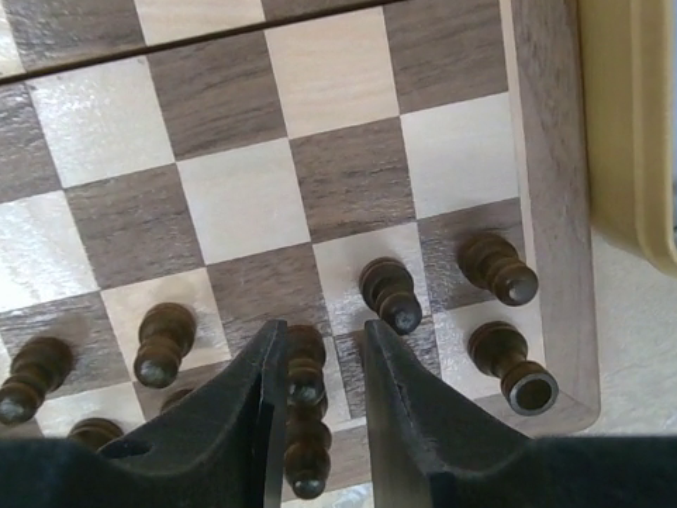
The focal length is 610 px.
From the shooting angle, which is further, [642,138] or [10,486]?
[642,138]

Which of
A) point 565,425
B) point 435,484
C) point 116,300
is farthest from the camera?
point 565,425

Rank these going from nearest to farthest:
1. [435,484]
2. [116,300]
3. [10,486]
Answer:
[10,486] < [435,484] < [116,300]

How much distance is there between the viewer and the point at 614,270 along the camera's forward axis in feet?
0.709

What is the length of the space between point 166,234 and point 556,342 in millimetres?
123

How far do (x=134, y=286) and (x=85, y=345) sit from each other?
24mm

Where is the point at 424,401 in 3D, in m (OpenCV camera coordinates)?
(0.013, 0.022, 0.092)

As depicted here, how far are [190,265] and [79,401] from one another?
0.055 metres

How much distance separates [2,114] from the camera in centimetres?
15.4

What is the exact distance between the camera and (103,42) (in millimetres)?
153

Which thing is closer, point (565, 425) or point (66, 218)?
point (66, 218)

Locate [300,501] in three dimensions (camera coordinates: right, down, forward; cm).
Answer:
(-1.4, 9.4, 22.9)

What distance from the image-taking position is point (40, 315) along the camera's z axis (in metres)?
0.171

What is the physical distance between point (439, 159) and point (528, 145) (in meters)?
0.026

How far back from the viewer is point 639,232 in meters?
0.162

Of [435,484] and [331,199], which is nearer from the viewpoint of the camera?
[435,484]

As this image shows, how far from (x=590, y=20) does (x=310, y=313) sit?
11.0 cm

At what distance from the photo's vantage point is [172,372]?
15.3cm

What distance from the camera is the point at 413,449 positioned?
7.2 centimetres

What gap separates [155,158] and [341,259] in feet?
0.190

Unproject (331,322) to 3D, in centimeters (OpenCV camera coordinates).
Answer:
(-0.2, 2.1, 18.2)

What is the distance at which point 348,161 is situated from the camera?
0.552ft

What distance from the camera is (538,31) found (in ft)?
0.539
